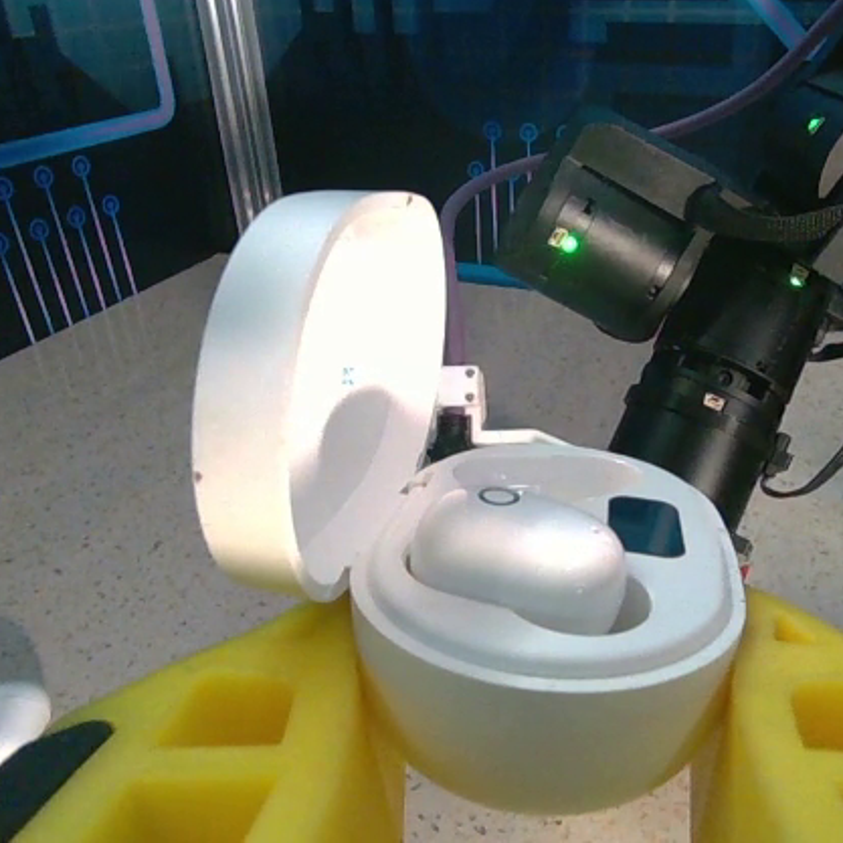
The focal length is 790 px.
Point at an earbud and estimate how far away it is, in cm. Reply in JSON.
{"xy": [524, 550], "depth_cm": 7.0}
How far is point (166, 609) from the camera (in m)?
0.37
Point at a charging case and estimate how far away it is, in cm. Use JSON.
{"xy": [528, 716], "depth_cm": 6.3}
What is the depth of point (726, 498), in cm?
27.6
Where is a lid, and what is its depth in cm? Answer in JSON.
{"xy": [314, 379], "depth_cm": 8.9}
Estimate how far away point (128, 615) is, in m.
0.37
